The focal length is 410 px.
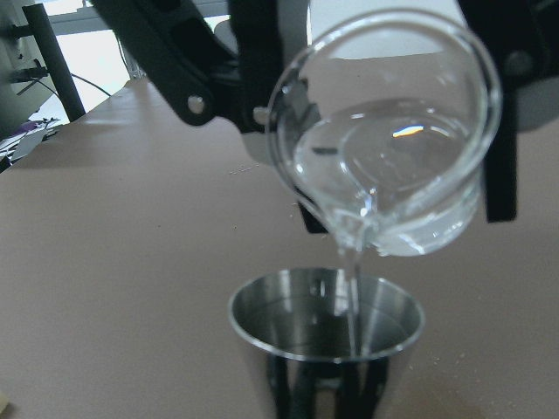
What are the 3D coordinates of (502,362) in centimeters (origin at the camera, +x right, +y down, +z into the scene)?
(15.5, 10.5, 28.3)

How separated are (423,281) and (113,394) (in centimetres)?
26.6

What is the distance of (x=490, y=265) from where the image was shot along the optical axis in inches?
14.43

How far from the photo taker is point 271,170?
58.0cm

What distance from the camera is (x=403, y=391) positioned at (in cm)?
27.3

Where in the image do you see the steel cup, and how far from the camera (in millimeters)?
[327,335], 118 millimeters

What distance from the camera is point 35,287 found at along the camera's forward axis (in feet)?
1.356

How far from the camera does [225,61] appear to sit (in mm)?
98

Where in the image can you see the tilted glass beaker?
(393,174)

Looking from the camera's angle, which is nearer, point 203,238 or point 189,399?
point 189,399

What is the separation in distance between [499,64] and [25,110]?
3.235 feet

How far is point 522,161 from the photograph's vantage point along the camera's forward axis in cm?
52.3

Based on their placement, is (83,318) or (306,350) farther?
(83,318)

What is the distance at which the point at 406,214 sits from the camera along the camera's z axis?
3.41 inches

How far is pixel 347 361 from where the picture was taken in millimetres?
83

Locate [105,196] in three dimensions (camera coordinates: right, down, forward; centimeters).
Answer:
(-24.4, -2.1, 56.7)

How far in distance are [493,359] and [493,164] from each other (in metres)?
0.255

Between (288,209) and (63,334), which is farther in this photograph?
(288,209)

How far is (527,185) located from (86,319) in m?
0.491
